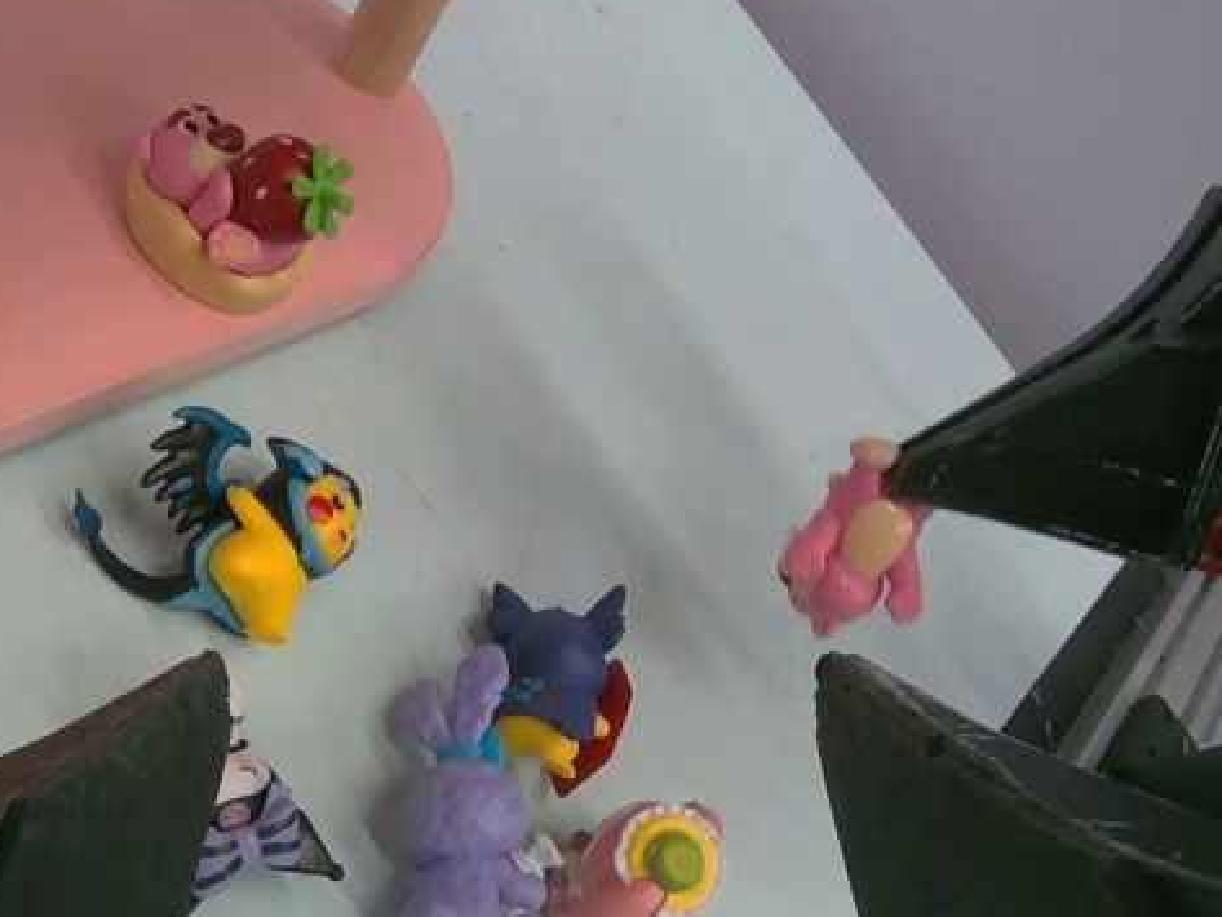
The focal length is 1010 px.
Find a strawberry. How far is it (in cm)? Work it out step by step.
Position in the image: (288, 182)
Endpoints: (287, 134), (293, 240)
Span in the image = sqrt((293 - 287)^2 + (240 - 134)^2) = 106 px
True span ≈ 3.0 cm
Distance = focal length * true span / span in the image = 1010 * 3.0 / 106 = 28.6 cm
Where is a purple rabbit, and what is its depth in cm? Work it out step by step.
Position in the image: (471, 905)
Endpoints: (404, 808), (528, 808)
Span in the image = 528 - 404 = 124 px
True span ≈ 3.5 cm
Distance = focal length * true span / span in the image = 1010 * 3.5 / 124 = 28.5 cm
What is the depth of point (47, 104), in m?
0.320
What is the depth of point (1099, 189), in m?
0.685
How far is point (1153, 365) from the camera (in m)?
0.275
